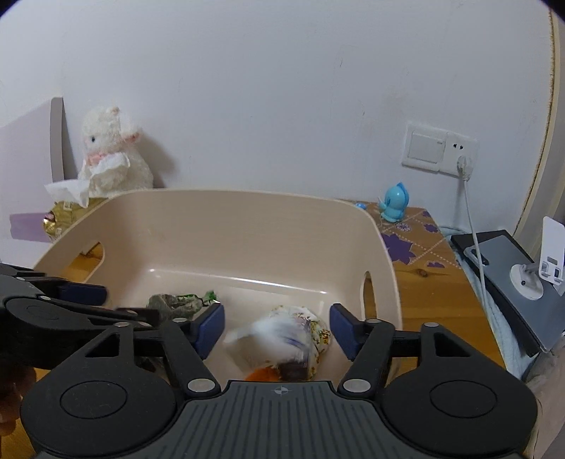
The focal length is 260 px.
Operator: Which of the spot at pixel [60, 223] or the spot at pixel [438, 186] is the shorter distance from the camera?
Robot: spot at pixel [60, 223]
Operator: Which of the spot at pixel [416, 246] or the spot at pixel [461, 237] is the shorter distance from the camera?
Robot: spot at pixel [416, 246]
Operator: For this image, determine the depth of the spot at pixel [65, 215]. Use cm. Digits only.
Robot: 36.4
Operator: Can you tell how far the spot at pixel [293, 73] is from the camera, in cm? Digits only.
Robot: 38.7
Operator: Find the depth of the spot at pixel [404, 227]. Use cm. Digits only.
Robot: 43.5
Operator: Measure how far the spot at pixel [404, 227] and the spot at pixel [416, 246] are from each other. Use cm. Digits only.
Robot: 5.6
